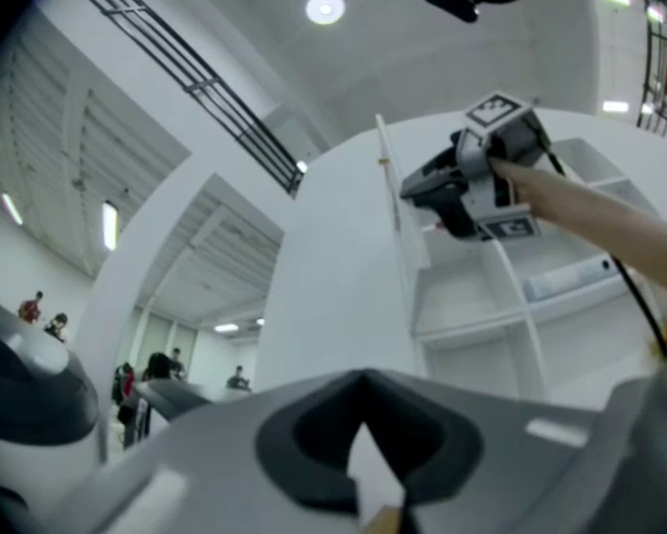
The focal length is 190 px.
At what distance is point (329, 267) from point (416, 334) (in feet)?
2.429

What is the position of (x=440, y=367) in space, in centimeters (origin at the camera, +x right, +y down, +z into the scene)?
(34.4, 33.1, 50.8)

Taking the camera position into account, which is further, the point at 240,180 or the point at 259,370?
the point at 240,180

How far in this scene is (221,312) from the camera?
170.83 inches

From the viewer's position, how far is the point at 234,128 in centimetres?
174.8

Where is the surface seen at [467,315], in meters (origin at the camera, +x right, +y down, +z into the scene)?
(0.464, 0.169, 0.541)

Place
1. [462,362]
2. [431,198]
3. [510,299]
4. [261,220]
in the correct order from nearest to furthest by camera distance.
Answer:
[431,198] < [510,299] < [462,362] < [261,220]

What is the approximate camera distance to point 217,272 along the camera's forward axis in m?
2.833

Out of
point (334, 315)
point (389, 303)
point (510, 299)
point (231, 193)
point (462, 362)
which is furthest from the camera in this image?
point (231, 193)

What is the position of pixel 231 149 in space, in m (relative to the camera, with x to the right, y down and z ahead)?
(-0.890, -0.999, 1.407)

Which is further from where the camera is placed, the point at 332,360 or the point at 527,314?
the point at 332,360

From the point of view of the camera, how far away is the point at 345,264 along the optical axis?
1.033 meters

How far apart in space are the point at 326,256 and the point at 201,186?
0.992 metres

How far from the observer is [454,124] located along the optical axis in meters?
1.190

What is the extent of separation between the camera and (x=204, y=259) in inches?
100.56

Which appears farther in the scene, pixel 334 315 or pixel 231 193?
pixel 231 193

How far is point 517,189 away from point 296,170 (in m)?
2.753

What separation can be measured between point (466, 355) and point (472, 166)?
0.586 meters

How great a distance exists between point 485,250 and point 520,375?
40.3 cm

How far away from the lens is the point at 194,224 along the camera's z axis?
191.0cm

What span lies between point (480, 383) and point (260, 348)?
1169 millimetres

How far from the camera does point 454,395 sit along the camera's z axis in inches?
2.10

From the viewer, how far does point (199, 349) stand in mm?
4906
